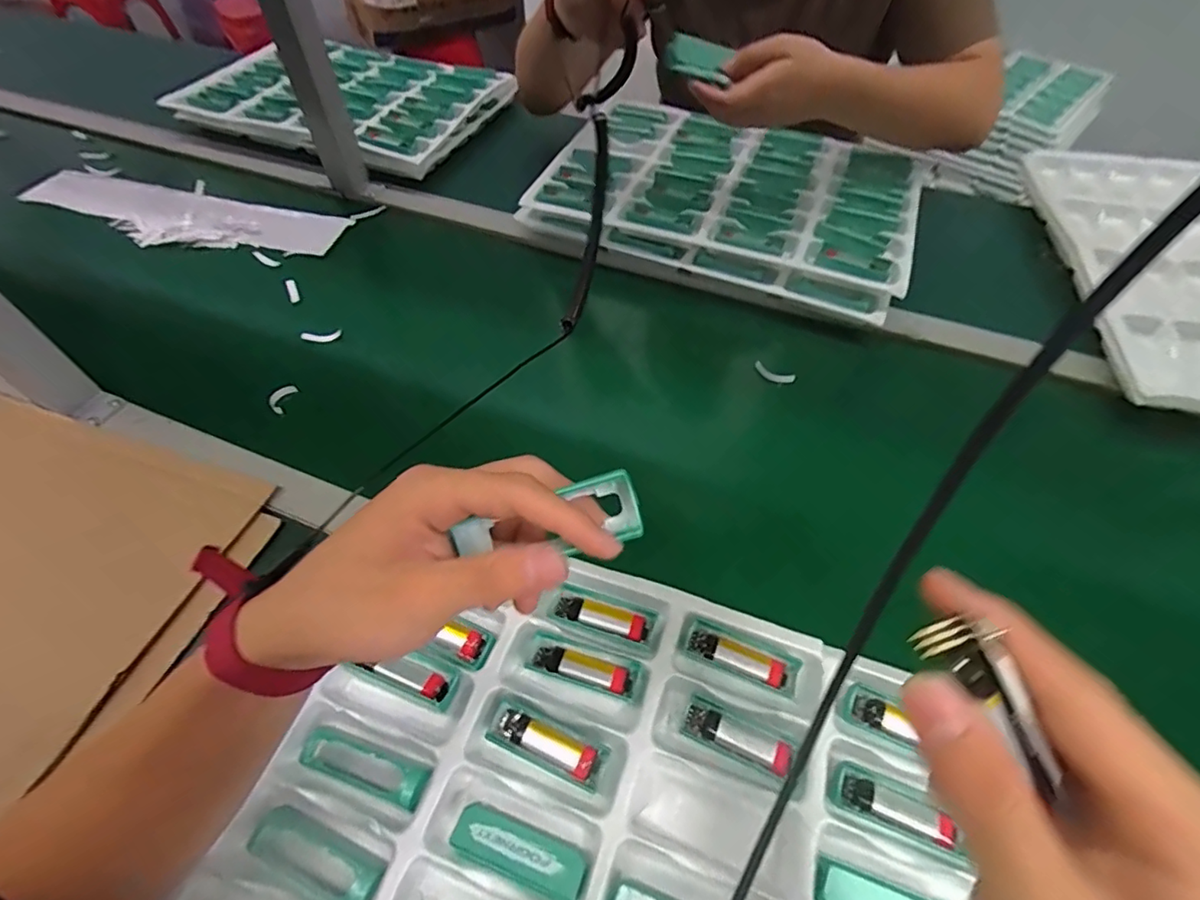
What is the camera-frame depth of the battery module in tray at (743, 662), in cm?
40.7
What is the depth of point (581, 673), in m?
0.396
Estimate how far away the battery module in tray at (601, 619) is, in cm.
42.2
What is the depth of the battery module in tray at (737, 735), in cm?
37.7
